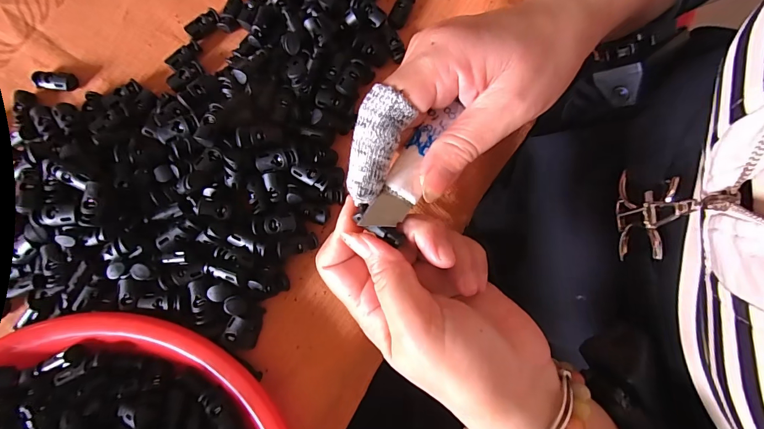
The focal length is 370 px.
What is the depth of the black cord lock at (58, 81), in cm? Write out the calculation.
Edges: (31, 80), (79, 82)
Real span: about 3.5 cm
Span in the image = sqrt((79 - 31)^2 + (82 - 80)^2) = 48 px
Depth = focal length * real span / span in the image = 370 * 3.5 / 48 = 27.0 cm
